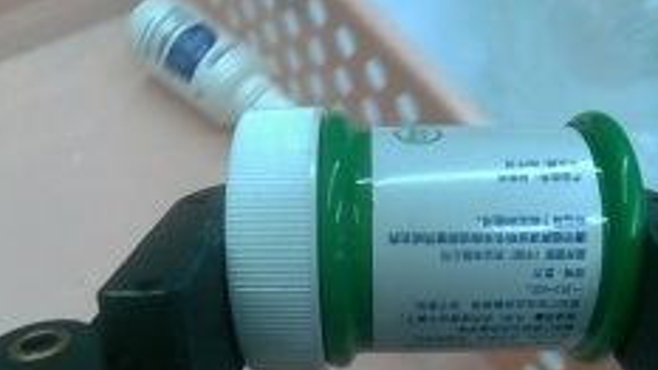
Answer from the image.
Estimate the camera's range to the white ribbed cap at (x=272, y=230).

Estimated at 86 mm.

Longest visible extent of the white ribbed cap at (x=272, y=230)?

About 40 mm, I think.

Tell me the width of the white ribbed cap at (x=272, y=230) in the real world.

Close to 13 mm.

